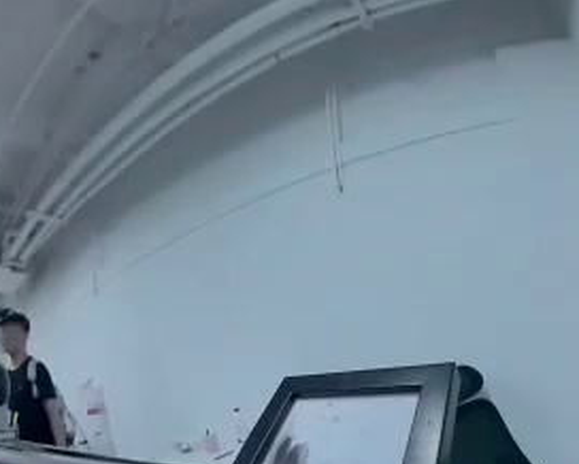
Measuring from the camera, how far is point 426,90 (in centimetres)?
186.4

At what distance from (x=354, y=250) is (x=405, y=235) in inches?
11.41

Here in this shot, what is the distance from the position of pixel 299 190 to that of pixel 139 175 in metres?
1.908

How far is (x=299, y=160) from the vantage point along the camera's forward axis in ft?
7.169

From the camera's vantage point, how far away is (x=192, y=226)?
2582 mm

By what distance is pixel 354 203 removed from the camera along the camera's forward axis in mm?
1858

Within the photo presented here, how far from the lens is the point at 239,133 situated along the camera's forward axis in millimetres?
2599

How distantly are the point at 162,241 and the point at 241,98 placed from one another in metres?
1.241

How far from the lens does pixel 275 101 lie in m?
2.496

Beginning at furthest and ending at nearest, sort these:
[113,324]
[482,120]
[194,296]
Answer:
[113,324] → [194,296] → [482,120]

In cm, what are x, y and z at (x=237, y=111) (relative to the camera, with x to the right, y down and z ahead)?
(-41.4, -92.2, 269.3)

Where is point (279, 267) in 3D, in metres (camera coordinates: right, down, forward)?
(-0.060, 0.205, 2.004)

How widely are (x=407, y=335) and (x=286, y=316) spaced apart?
0.732 metres

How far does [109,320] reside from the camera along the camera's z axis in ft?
9.910

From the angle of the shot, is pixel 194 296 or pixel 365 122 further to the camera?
pixel 194 296

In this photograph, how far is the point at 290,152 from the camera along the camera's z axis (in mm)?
2252

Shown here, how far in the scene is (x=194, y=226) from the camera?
256.4 cm

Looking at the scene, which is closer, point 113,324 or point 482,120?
point 482,120

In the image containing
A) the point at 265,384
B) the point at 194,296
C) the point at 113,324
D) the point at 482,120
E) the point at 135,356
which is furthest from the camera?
the point at 113,324

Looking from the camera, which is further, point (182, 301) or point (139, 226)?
point (139, 226)

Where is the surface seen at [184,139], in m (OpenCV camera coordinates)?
(-0.896, -0.801, 2.991)

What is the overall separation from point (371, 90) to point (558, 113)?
109.5cm

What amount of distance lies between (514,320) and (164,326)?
2.387m
